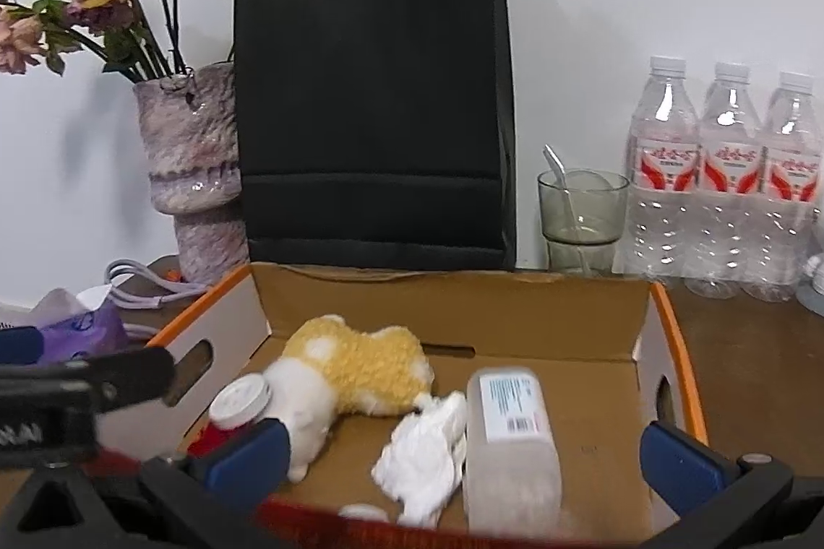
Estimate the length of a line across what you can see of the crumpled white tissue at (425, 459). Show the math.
Real size ≈ 6.9 cm
Opposite edges: (400, 504), (463, 393)
Apparent size = √((463 − 400)² + (504 − 393)²) = 128 px
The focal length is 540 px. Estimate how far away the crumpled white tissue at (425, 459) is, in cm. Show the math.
Distance = focal length × real size / apparent size = 540 × 6.9 / 128 = 29.1 cm
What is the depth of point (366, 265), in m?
0.490
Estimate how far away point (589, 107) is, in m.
0.495
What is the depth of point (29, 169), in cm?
70.0
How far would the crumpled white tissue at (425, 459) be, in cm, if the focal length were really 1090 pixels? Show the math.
Distance = focal length × real size / apparent size = 1090 × 6.9 / 128 = 58.8 cm
